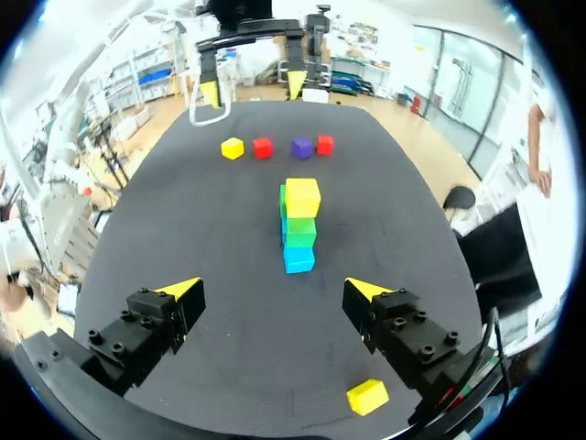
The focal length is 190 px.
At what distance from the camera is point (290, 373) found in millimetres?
153

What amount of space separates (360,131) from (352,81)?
3.717m

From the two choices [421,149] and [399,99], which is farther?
[399,99]

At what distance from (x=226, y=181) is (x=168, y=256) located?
0.534 feet

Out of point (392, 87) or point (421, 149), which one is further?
point (392, 87)

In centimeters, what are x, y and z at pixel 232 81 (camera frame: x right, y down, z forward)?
(-76.7, -207.3, 243.0)

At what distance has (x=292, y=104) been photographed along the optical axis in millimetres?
575

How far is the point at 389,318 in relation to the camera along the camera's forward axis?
5.9cm

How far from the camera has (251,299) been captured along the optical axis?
0.207 metres

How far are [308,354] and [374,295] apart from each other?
0.149m

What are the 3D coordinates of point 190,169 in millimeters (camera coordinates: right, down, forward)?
(-181, -90, 352)

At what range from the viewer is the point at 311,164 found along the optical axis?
14.34 inches

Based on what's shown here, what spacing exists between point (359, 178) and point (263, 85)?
3818 millimetres

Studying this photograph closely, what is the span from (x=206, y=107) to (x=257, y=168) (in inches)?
16.65

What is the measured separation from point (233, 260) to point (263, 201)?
10.8cm

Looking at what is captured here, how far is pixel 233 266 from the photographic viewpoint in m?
0.232

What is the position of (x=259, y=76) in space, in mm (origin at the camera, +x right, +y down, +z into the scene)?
(-433, -2737, 3130)

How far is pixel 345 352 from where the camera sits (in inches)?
6.53

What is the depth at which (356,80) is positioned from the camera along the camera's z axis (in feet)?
9.887

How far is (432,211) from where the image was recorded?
299 mm

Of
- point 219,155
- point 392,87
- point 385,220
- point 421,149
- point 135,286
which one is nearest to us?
point 135,286

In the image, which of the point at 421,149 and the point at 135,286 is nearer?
the point at 135,286

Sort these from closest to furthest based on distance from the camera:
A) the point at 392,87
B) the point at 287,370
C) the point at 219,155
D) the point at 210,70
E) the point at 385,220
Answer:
1. the point at 287,370
2. the point at 210,70
3. the point at 385,220
4. the point at 219,155
5. the point at 392,87
